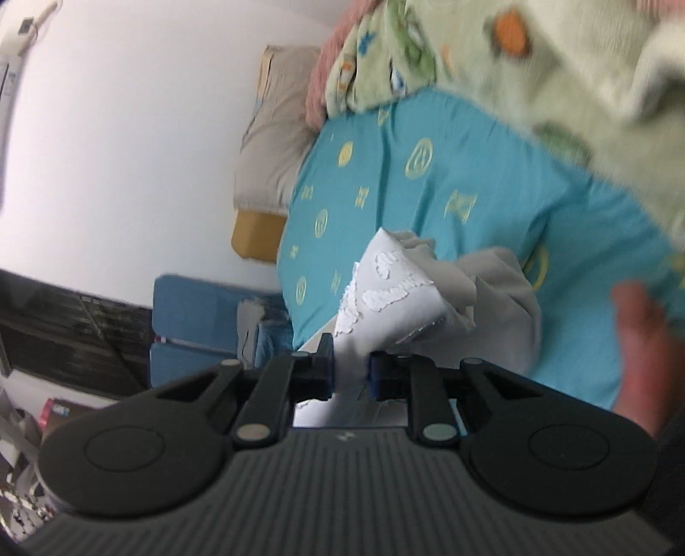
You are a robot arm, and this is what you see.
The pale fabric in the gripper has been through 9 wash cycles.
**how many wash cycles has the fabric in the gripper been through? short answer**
9 wash cycles

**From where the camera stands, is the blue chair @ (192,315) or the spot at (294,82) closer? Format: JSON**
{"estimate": "spot at (294,82)"}

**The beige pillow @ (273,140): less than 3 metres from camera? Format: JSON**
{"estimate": true}

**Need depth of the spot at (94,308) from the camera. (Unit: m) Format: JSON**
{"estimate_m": 1.377}

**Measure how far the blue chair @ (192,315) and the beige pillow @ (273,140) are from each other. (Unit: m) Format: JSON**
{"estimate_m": 0.971}

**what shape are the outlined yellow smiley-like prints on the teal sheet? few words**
round, like circles

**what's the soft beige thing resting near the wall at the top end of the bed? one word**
Pillow

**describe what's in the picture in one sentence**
A black gripper holds a pale grey-white piece of fabric over a bed with a teal patterned sheet, with a beige pillow, a light green patterned blanket and a blue chair also in view.

